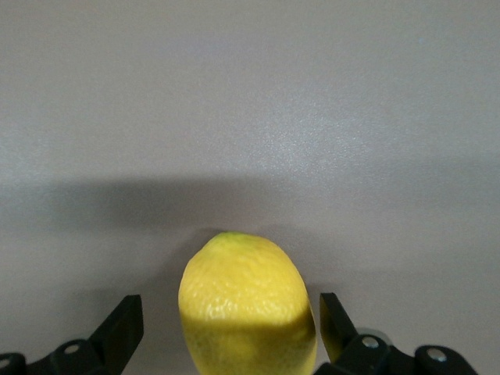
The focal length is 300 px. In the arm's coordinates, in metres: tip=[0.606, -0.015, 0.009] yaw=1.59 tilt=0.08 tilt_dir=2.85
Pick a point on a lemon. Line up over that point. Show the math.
Lemon: at (245, 308)
Where the gripper would land: (232, 298)
Error right in the image ≈ 0.007 m
Error up in the image ≈ 0.011 m (as if seen from straight overhead; perspective puts the point's pixel below the landing spot)
Image right, in the arm's axes = (cos(yaw), sin(yaw)) = (cos(1.59), sin(1.59)) = (-0.019, 1.000)
Image up, in the arm's axes = (-sin(yaw), cos(yaw)) = (-1.000, -0.019)
Move = error right · image right + error up · image up = 0.007 · (-0.019, 1.000) + 0.011 · (-1.000, -0.019) = (-0.011, 0.007) m
Target = tip + move = (0.606, -0.015) + (-0.011, 0.007) = (0.595, -0.008) m
Distance to move = √((-0.011)² + 0.007²) = 0.013 m
Lined up already (within 0.02 m)? 0.013 < 0.02, so yes
